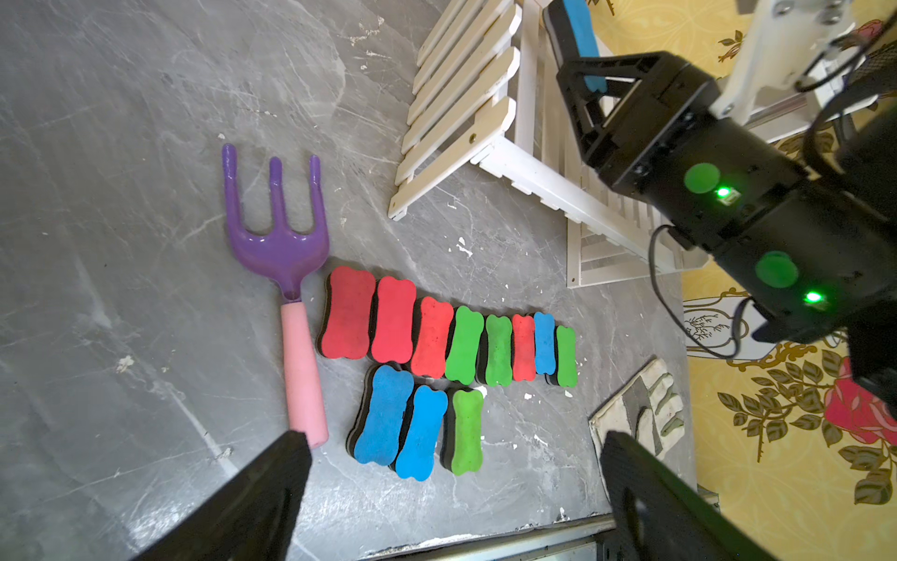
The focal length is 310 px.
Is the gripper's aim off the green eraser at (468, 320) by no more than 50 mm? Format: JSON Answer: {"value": false}
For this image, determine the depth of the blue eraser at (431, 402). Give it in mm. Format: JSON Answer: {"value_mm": 293}
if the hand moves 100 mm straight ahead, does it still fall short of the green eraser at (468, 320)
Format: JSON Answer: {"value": true}
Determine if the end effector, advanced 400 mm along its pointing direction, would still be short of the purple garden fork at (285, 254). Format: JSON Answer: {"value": false}
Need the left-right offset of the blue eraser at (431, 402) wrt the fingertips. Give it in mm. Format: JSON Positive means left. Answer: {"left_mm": 17}
